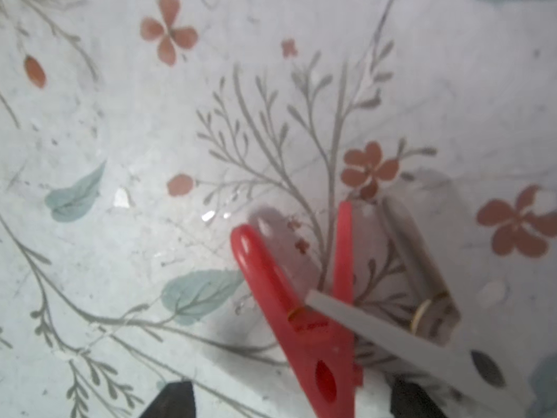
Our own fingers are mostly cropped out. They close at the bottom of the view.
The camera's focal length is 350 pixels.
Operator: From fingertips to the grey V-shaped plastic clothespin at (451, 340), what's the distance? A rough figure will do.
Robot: ~5 centimeters
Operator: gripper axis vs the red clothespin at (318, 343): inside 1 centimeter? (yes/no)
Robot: no
